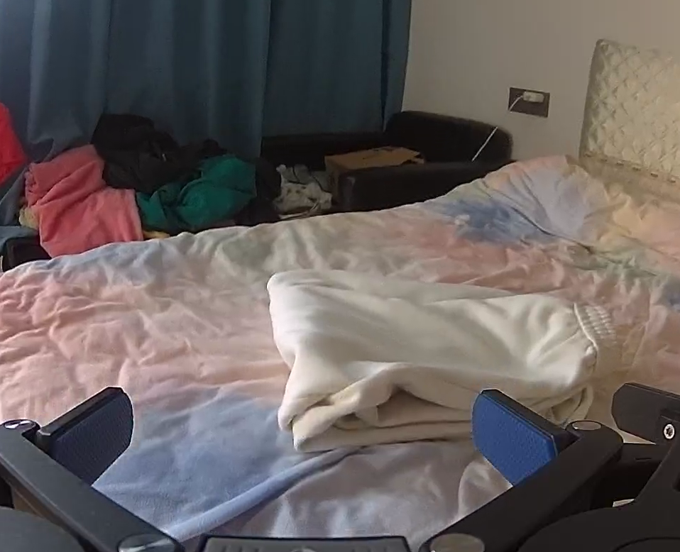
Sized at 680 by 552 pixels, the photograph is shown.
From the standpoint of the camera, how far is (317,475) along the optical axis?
1.327ft

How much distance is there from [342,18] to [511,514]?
2131 mm

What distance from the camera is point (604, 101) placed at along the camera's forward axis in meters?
1.311

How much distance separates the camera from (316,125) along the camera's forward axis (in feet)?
6.736

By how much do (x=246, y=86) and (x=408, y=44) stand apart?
0.752 m

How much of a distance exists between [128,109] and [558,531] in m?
1.845

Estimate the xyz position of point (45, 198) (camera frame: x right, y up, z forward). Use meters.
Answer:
(-0.827, 0.219, 1.323)

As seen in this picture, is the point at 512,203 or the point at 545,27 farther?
the point at 545,27

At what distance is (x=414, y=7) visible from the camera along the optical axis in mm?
2009

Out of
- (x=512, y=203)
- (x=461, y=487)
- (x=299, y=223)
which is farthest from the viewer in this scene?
(x=512, y=203)

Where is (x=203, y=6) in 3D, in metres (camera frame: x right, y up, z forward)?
(-0.462, 0.934, 1.626)

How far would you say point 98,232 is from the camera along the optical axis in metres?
1.288

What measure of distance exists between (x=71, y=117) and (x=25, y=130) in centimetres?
16.3

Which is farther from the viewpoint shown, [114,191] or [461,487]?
[114,191]

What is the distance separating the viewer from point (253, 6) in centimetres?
170.2

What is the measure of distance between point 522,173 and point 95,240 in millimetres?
1063

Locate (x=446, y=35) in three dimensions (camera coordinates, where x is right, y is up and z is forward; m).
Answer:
(0.430, 0.941, 1.906)

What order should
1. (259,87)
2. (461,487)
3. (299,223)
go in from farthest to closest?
(259,87) → (299,223) → (461,487)

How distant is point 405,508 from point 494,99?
170.7cm

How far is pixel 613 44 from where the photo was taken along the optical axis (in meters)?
1.260

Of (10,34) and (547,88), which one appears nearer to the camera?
(10,34)

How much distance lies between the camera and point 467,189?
4.033 ft

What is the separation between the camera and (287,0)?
5.846ft
